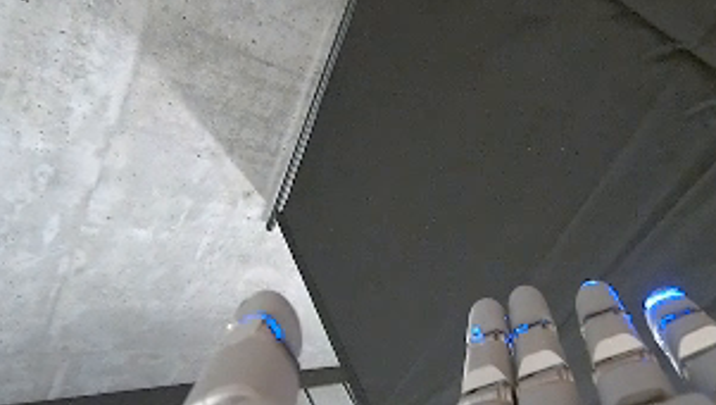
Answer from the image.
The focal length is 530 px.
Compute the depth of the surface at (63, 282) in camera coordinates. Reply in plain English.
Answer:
Somewhere near 127.0 centimeters.
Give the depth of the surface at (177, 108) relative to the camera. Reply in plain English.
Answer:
Around 115.1 centimeters.
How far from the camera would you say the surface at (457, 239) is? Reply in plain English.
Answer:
Close to 86.3 centimeters.
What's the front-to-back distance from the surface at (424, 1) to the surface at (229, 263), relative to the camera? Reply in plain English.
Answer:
It's 49.9 centimeters deeper.
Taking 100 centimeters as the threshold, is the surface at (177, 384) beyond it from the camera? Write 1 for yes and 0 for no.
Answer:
1
